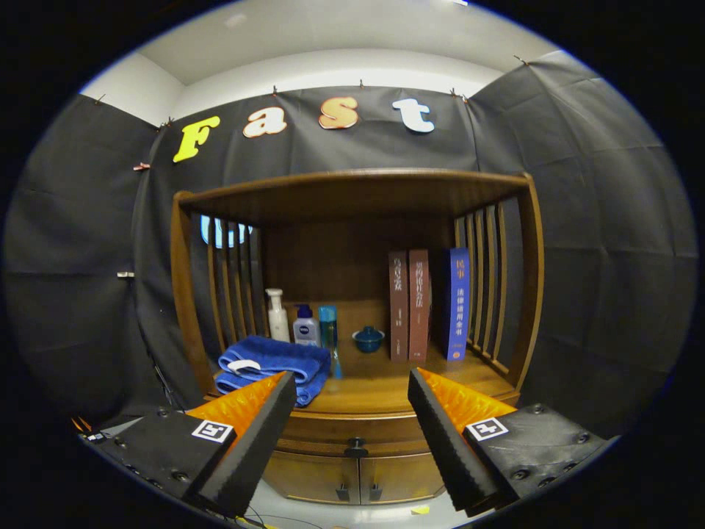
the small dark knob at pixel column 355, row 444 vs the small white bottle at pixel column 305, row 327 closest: the small dark knob
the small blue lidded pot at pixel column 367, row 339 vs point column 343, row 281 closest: the small blue lidded pot at pixel column 367, row 339
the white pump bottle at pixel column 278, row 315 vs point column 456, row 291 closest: point column 456, row 291
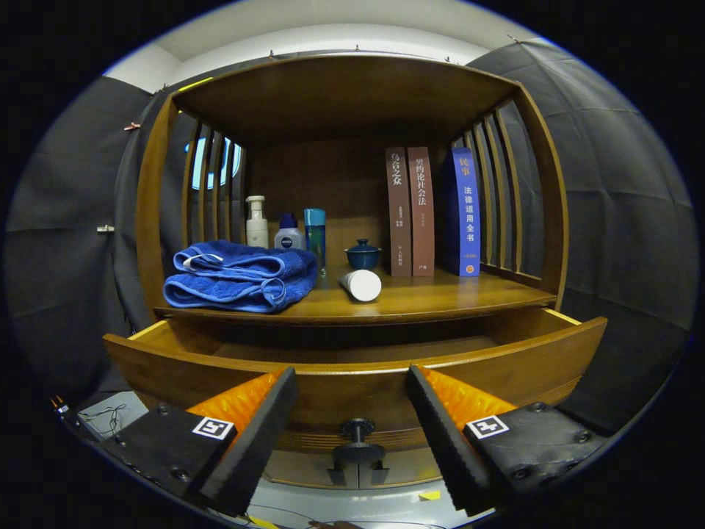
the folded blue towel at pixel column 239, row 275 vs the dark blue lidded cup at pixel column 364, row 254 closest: the folded blue towel
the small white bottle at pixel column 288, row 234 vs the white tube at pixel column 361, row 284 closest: the white tube
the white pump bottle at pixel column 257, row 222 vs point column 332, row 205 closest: the white pump bottle at pixel column 257, row 222
